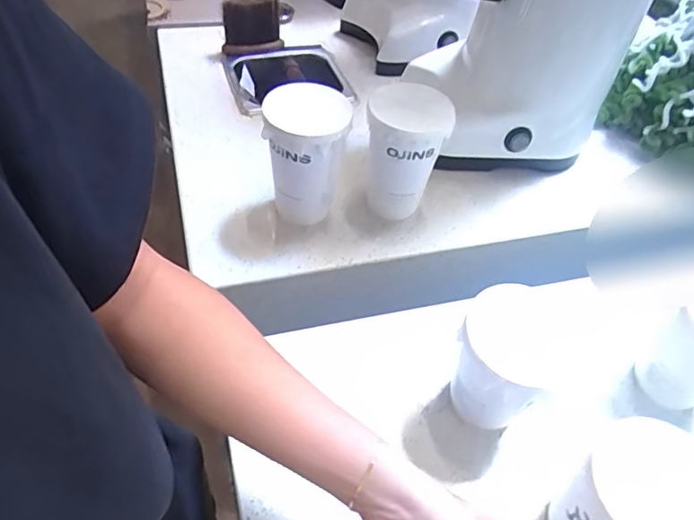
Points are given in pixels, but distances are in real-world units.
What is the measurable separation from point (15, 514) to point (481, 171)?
60.1cm

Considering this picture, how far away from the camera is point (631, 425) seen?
0.36 metres

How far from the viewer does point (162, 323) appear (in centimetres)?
31.1

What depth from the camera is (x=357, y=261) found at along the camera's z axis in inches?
22.09

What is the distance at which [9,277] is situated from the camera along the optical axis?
0.18 meters

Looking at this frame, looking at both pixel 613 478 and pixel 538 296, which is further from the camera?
pixel 538 296

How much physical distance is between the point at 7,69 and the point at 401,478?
0.30 m

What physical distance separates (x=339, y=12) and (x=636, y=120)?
1.694 feet

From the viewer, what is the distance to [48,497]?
0.633 ft

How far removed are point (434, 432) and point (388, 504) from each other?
139 millimetres

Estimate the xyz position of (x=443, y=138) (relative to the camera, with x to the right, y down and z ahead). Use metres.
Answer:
(0.096, -0.121, 0.521)

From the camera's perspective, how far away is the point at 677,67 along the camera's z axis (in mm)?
691

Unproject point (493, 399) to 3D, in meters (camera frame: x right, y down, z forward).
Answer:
(0.110, 0.105, 0.390)

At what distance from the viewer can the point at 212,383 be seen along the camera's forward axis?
1.032ft

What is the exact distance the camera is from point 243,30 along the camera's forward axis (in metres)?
0.80

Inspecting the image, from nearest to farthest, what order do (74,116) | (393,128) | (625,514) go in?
(74,116) < (625,514) < (393,128)

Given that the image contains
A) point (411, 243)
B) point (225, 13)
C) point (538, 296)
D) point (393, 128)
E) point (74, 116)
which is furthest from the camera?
point (225, 13)

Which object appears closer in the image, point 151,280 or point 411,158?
point 151,280

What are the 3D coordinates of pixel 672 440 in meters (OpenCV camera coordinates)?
(0.221, 0.122, 0.352)

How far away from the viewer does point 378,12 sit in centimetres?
83.4

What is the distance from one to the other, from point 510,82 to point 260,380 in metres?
0.66

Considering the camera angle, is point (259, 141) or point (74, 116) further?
point (259, 141)

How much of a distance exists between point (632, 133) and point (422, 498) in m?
0.66
